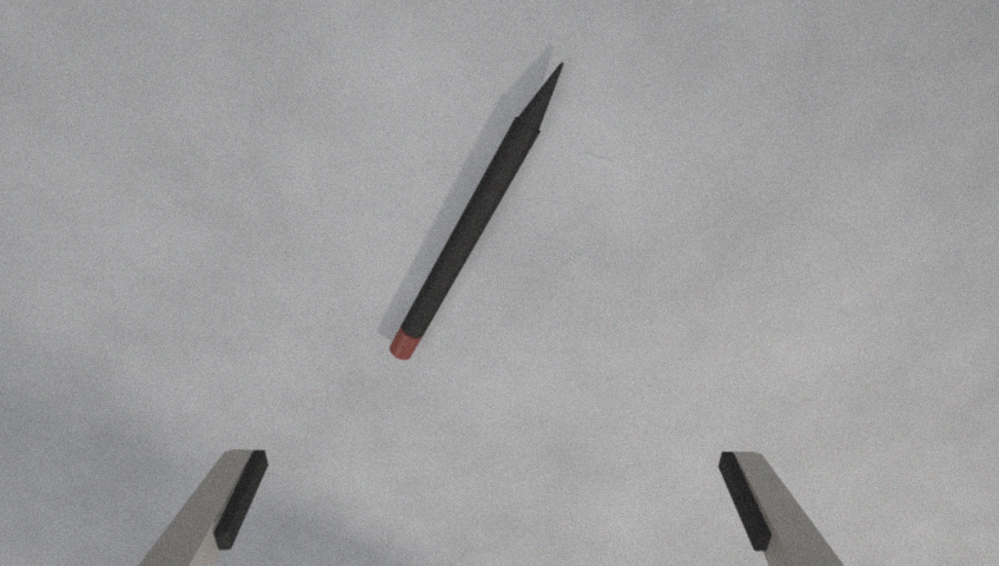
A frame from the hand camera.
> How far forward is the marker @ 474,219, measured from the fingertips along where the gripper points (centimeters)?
approximately 14.2 cm
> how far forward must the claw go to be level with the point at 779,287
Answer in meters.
approximately 0.150 m
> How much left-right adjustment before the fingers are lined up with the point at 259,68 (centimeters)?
8.8 cm left
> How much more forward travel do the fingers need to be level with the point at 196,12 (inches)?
approximately 6.1 in
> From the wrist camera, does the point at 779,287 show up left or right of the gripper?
right
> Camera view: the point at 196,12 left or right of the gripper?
left
